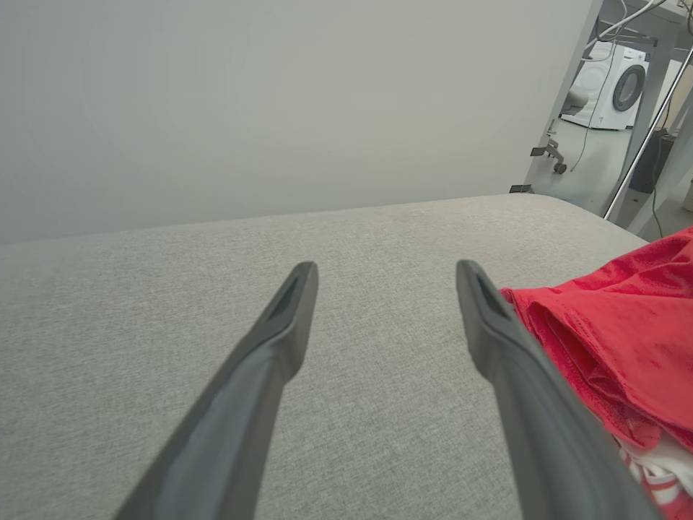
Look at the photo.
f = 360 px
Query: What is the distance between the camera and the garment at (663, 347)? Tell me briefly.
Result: Approximately 23.8 centimeters.
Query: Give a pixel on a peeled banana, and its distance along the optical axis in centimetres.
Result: I can't tell, because I don't see any peeled banana.
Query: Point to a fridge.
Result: This photo doesn't show any fridge.
